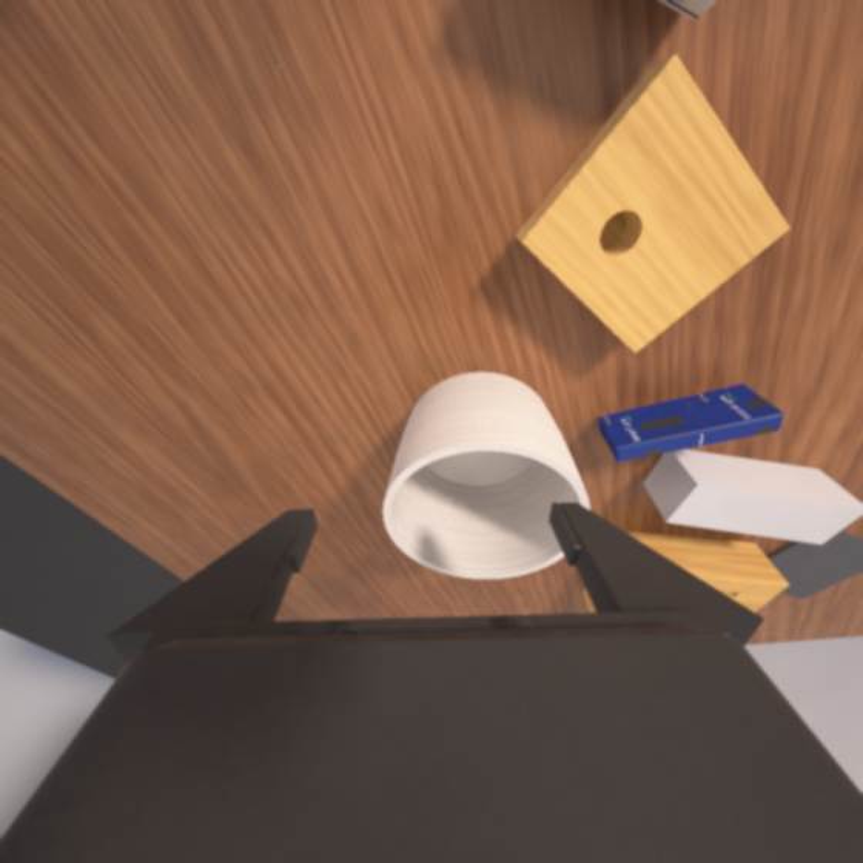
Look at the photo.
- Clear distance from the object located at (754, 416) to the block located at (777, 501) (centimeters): 2.7
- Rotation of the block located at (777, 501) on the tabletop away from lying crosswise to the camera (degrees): 7
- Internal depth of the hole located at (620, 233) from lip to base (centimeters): 1.7
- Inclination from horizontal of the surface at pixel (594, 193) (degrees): 0
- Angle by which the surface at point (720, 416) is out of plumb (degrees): 0
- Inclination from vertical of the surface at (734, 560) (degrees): 0
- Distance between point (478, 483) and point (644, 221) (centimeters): 17.4
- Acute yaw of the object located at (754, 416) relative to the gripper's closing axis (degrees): 19
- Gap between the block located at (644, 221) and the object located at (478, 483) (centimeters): 4.9
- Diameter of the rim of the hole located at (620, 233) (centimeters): 1.6
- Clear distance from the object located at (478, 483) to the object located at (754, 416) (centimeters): 2.6
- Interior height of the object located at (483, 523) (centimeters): 7.0
